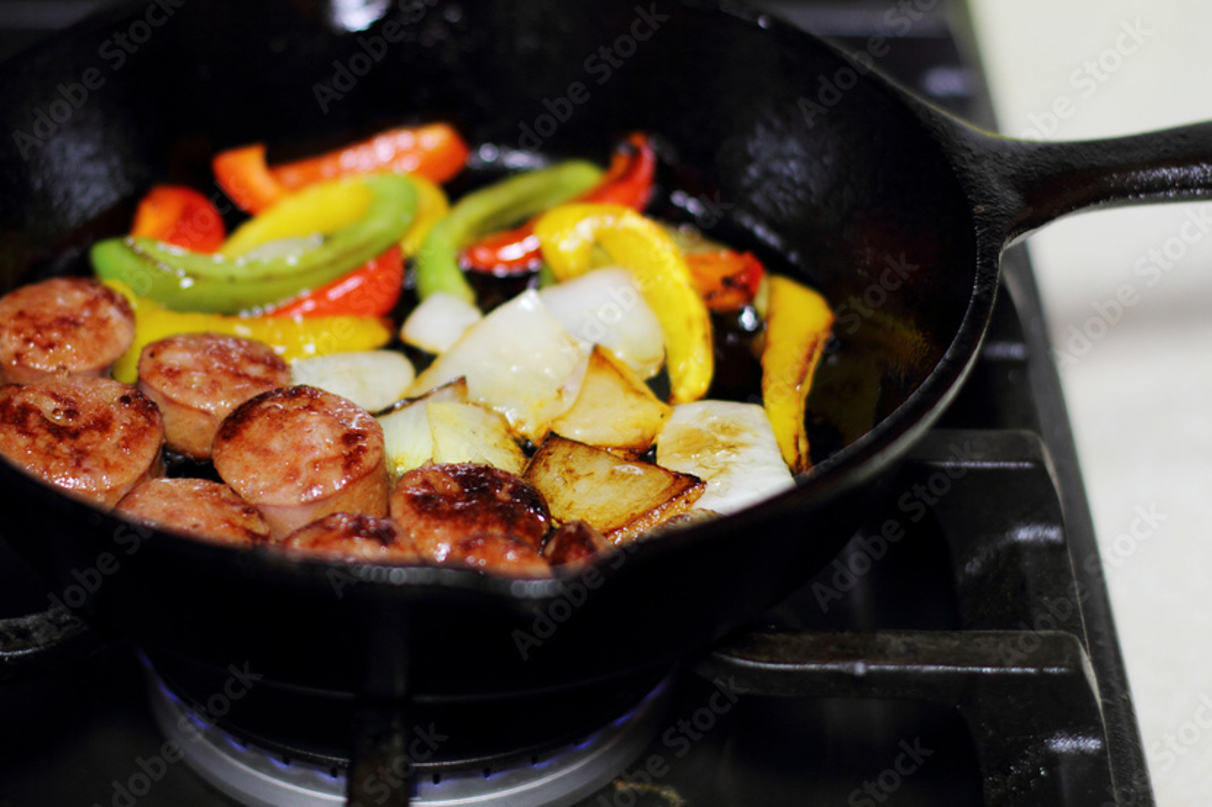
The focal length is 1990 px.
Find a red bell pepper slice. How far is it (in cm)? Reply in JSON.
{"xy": [384, 156], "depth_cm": 48.4}
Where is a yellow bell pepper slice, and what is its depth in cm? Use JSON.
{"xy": [248, 327], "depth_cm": 43.5}
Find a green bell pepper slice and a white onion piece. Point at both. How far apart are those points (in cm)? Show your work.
Green bell pepper slice: pixel (257, 272), depth ≈ 43.4 cm
White onion piece: pixel (514, 365), depth ≈ 41.2 cm
Offset in the image plane ≈ 5.9 cm
Depth offset = 43.4 - 41.2 = 2.2 cm
Distance = √(offset in the image plane² + depth offset²) = √(5.9² + 2.2²) = 6.3 cm
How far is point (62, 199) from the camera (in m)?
0.453
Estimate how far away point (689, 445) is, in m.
0.393
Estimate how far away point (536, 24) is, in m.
0.477
